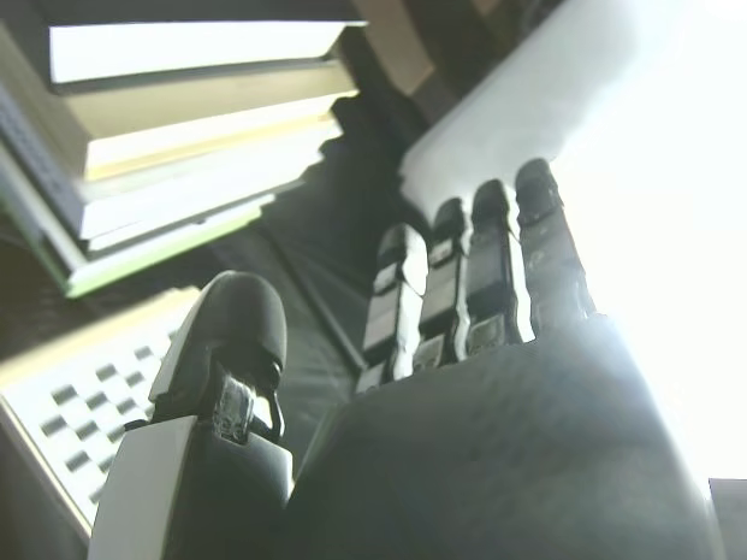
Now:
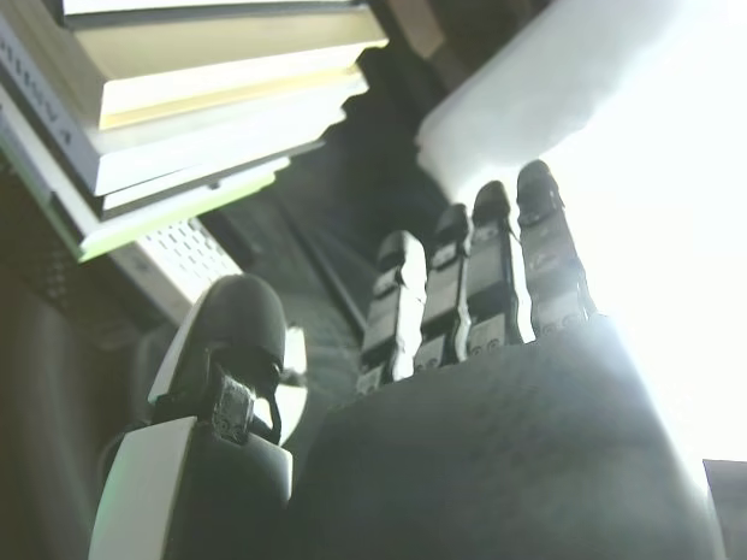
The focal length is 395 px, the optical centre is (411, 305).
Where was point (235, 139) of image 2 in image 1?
[215, 183]
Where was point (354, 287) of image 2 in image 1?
[342, 315]
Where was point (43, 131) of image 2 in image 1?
[35, 181]
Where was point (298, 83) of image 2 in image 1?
[274, 131]
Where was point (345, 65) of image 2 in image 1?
[319, 113]
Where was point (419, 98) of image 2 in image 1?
[402, 132]
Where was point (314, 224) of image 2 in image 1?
[302, 254]
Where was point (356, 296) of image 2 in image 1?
[345, 325]
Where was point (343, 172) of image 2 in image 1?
[330, 204]
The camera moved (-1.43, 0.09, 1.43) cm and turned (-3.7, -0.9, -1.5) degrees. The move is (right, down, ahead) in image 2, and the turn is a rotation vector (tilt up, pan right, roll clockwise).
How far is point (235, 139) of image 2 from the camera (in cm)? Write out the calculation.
Same point in image 1: (215, 183)
Lens distortion: small
Corrected for the turn = (215, 183) rotated by (3.7, 0.9, 1.5) degrees = (222, 150)
Shift in x = 222 - 235 = -13 px
Pixels from centre = 222 - 411 = -189 px
Depth = (focal length × move right - pixels from centre × move ahead) / shift = (395 × (-1.43) - (-189) × 1.43) / (-13) = (-564.85 - (-270.27)) / (-13) = -294.58 / (-13) = 22.7 cm
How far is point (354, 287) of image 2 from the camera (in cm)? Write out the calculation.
Same point in image 1: (342, 315)
Lens distortion: small
Corrected for the turn = (342, 315) rotated by (3.7, 0.9, 1.5) degrees = (348, 288)
Shift in x = 348 - 354 = -6 px, too small to triangulate
Depth ≈ 95.1 cm
